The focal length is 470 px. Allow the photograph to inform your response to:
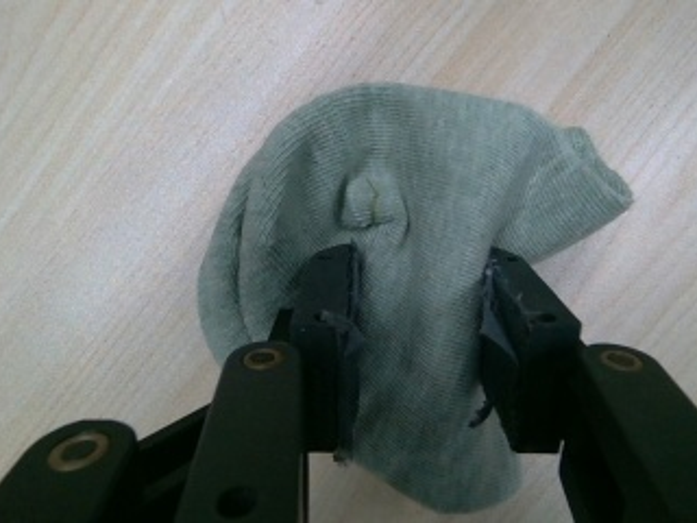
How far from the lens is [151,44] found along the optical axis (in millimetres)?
128

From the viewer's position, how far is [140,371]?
0.13m

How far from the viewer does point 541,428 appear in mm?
75

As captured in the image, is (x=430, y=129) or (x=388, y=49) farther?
(x=388, y=49)

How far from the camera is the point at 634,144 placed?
11.6cm

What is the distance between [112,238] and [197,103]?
4.2cm

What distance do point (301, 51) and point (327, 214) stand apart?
5.2cm

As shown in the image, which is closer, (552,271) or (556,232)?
(556,232)

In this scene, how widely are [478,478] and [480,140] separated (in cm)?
6.8

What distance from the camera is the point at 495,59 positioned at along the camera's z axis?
120 mm

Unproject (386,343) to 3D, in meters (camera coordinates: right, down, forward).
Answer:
(0.008, 0.017, 0.097)

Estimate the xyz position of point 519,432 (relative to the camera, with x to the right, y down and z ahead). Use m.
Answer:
(0.028, 0.028, 0.075)

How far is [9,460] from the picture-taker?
129mm

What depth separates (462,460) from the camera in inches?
3.71

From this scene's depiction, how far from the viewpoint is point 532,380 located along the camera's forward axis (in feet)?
0.24

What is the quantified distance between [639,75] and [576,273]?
0.176ft

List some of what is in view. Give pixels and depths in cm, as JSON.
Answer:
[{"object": "bunched grey-green sock", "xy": [399, 229], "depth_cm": 9.8}]
